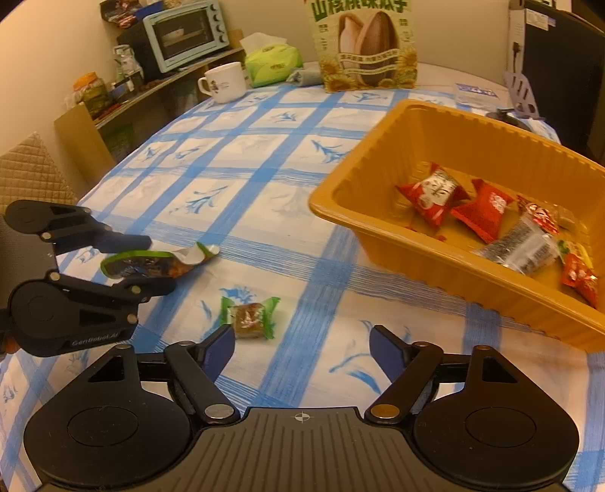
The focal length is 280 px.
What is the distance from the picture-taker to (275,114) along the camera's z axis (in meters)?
0.44

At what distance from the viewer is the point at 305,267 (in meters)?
0.22

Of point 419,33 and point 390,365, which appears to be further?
point 419,33

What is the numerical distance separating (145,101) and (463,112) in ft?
4.94

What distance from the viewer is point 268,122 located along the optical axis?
1.390ft

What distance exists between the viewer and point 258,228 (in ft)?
0.85

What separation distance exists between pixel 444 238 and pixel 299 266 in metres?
0.12

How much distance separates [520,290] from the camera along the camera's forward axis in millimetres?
109

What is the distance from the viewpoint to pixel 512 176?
0.23 m

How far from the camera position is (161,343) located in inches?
7.75

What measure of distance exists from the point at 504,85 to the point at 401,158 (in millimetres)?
1062

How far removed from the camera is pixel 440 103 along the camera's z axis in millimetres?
398

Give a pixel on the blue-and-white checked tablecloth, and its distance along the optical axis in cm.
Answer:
(242,159), 35.3 cm

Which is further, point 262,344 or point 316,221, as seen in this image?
point 316,221

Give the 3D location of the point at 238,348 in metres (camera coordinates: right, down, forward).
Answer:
(-0.043, 0.060, 0.186)

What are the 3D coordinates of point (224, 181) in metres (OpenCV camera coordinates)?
(-0.094, -0.097, 0.325)

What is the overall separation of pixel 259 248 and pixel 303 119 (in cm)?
27.2

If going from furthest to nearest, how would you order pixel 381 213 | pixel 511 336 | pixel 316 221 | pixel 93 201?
1. pixel 93 201
2. pixel 316 221
3. pixel 381 213
4. pixel 511 336
